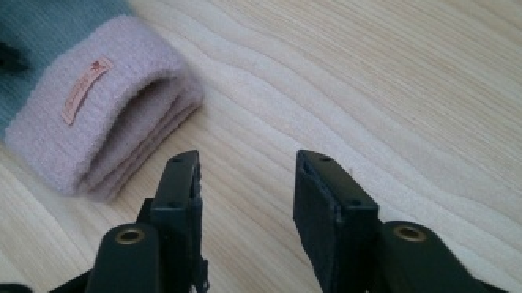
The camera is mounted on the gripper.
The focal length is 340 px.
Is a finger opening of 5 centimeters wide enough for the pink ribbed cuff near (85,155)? no
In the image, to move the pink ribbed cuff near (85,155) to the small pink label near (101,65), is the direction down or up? up
